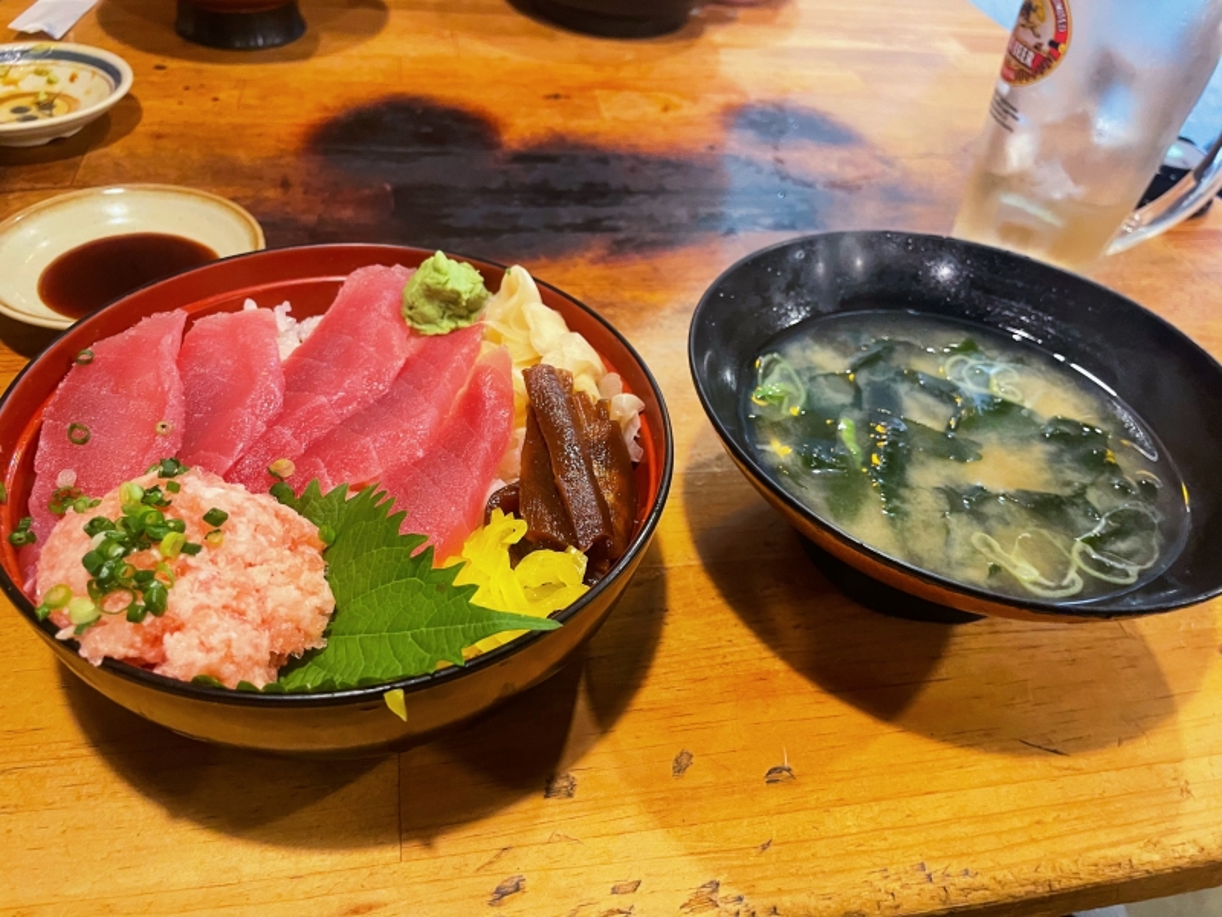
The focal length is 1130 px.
- Estimate, in the real 3D scene, the distance from the soy sauce located at (115, 269) to the green shiso leaf located at (387, 598).
[A] 22.1 centimetres
[B] 98.1 centimetres
[C] 59.7 centimetres
[D] 36.3 centimetres
- A
- How far away does the green shiso leaf sit from the point where this was shot?
[A] 14.7 centimetres
[B] 25.6 centimetres
- B
- Quick one: depth of the brown simmered mushroom strip located at (568, 454)?
[A] 8.6 centimetres
[B] 16.2 centimetres
[C] 30.3 centimetres
- C
- camera to the raw tuna slice located at (112, 416) longer than camera to the spot at pixel (196, 526)?
[A] No
[B] Yes
- B
- If I'm looking through this camera, how far away is the spot at pixel (144, 787)?
[A] 7.4 centimetres
[B] 27.5 centimetres
[C] 14.3 centimetres
- B
- Would you say the spot at pixel (1037, 393) or the spot at pixel (87, 783) is farther from the camera?
[A] the spot at pixel (1037, 393)
[B] the spot at pixel (87, 783)
- A
